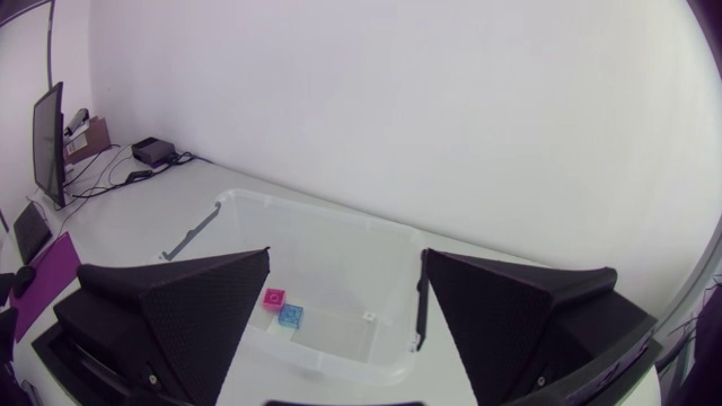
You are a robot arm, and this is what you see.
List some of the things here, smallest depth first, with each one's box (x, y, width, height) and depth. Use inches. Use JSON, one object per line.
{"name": "blue toy block", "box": [279, 303, 24, 26], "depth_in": 14.0}
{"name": "clear plastic bin", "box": [159, 189, 266, 196], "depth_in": 14.0}
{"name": "pink toy block", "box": [263, 289, 22, 22], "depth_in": 14.5}

